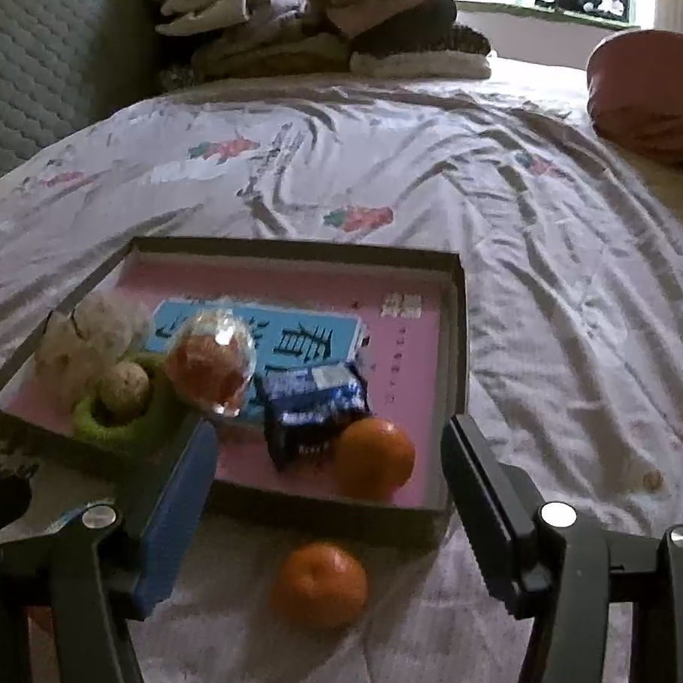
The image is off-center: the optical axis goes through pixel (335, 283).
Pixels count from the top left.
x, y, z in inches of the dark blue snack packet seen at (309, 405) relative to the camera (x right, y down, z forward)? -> (-0.5, 2.0, 9.2)
